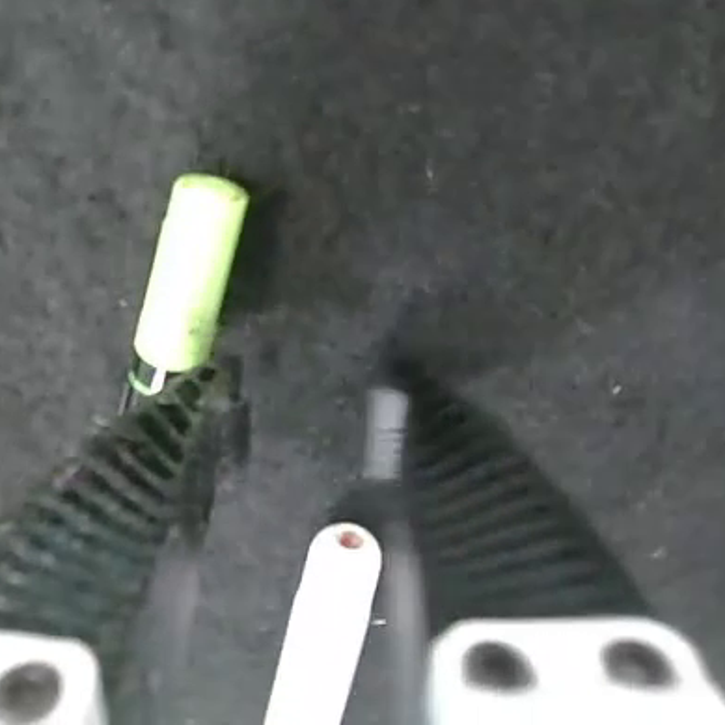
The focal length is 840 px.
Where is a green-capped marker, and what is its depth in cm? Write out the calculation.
Pixel: (204, 213)
Opposite edges: (148, 286), (221, 305)
Size in pixels = sqrt((221 - 148)^2 + (305 - 286)^2) = 75 px
Real size ≈ 1.0 cm
Distance = focal length * real size / size in pixels = 840 * 1.0 / 75 = 11.2 cm
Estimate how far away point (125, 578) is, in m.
0.088
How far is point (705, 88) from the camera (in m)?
0.107
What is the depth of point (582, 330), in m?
0.125
